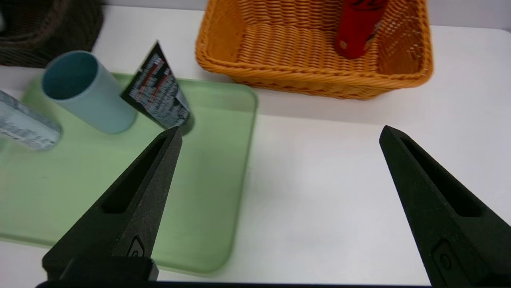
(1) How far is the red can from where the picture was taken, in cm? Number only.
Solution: 35.1
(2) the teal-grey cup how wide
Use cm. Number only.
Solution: 7.0
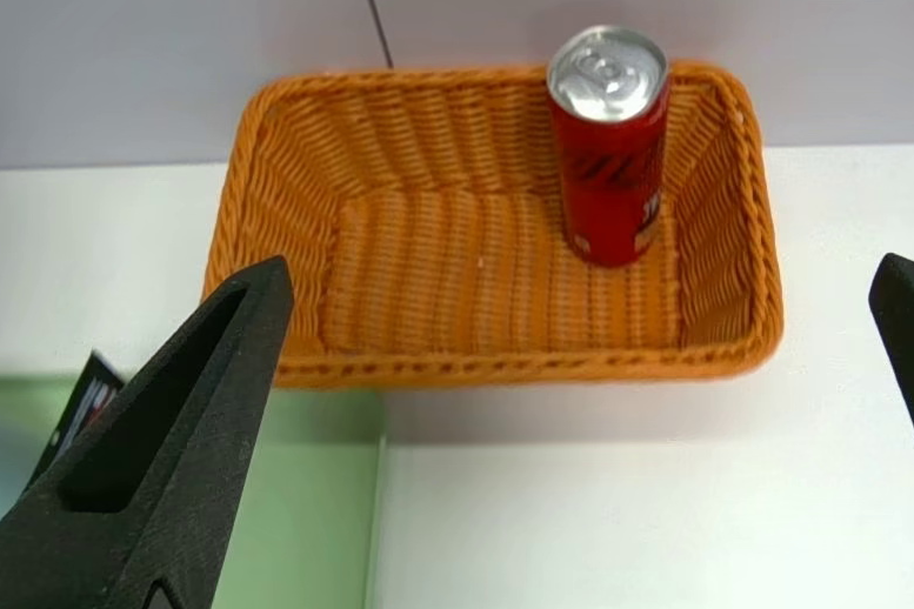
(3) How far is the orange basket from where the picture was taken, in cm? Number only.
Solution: 48.8
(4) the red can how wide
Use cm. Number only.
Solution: 5.2
